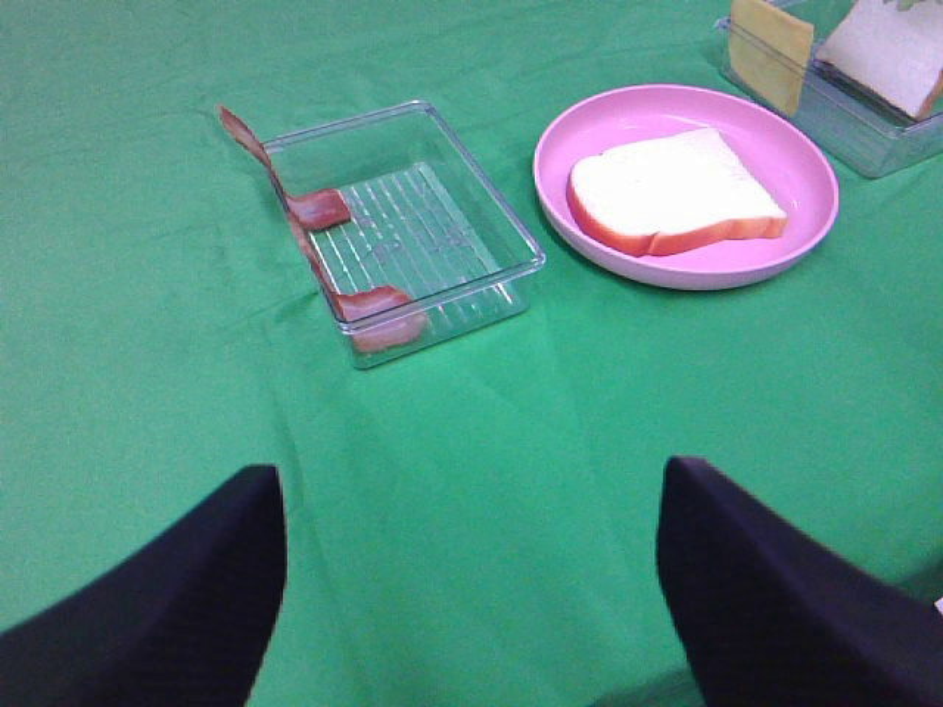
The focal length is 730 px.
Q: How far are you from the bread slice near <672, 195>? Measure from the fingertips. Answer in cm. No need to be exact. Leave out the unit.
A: 43
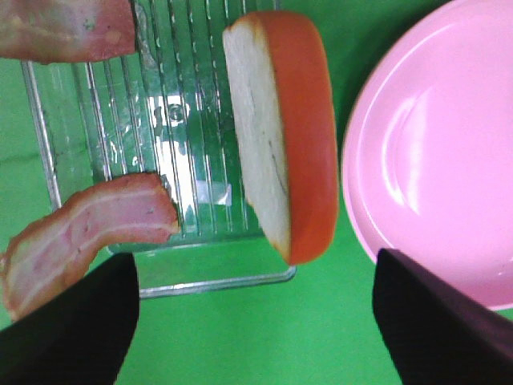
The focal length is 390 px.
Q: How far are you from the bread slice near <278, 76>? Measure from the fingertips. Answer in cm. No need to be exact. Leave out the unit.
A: 6
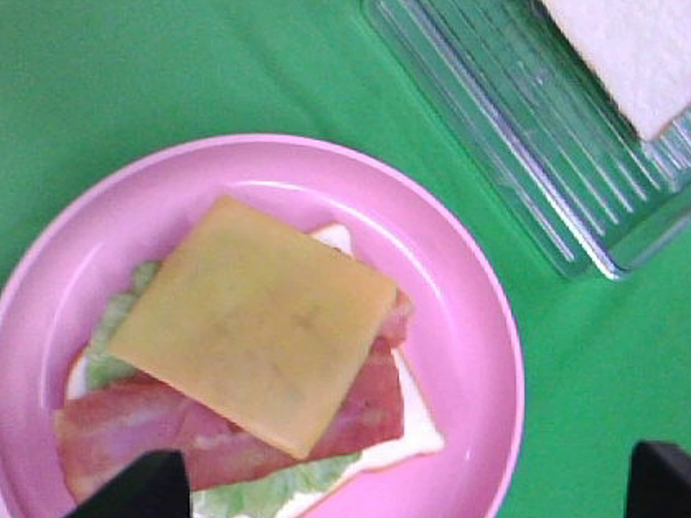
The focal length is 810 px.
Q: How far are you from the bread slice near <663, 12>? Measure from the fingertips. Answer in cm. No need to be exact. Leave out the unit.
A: 34
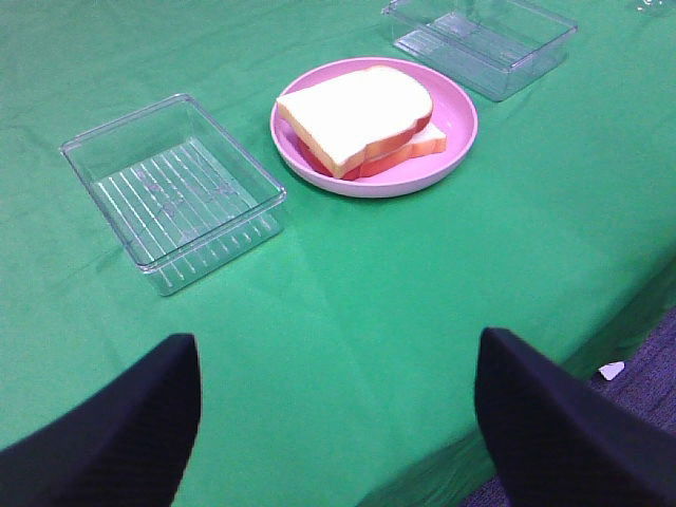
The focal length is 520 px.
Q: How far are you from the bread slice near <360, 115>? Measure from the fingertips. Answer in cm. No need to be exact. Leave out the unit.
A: 42
